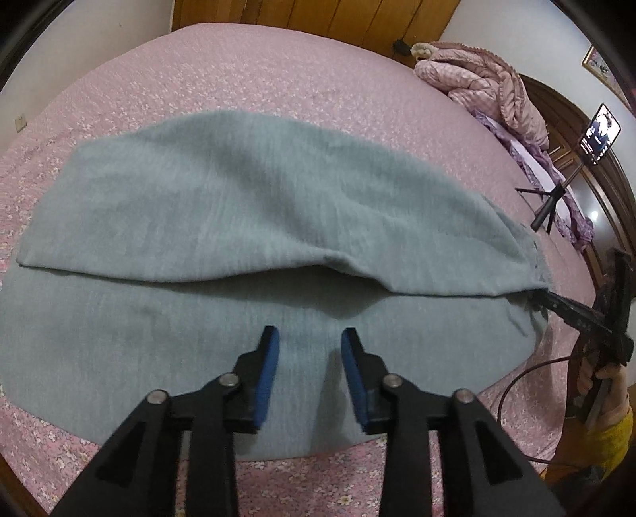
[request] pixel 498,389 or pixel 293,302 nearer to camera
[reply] Pixel 293,302, I think.
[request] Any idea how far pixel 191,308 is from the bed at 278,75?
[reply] About 44.7 cm apart.
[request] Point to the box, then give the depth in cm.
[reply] This photo doesn't show any box.
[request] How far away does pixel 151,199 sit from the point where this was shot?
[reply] Estimated at 14.3 cm.
